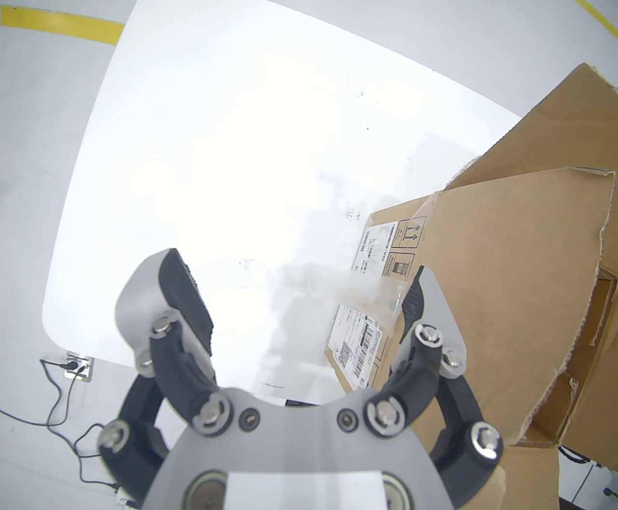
How far does the camera sit from pixel [86, 102], in centimeters? Format: JSON
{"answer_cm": 81.6}

Work out how far pixel [510, 100] is from the camera's viewpoint. Give it in centimeters. Format: JSON
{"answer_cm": 107.0}

Estimate the distance from the camera to pixel [263, 108]. Give it in centimeters. Format: JSON
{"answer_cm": 33.4}

Distance between pixel [263, 108] and pixel [357, 363] please
Give it in centimeters. Format: JSON
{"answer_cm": 36.8}

Given pixel [317, 250] and pixel [469, 181], return the one farther from the camera. Format: JSON
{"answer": "pixel [317, 250]"}

Pixel [510, 100] and pixel [317, 250]: distance, in centimeters? Format: JSON
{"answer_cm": 148.6}

Give me the range from the camera to pixel [357, 363]. Give it in centimeters. Format: JSON
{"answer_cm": 25.8}

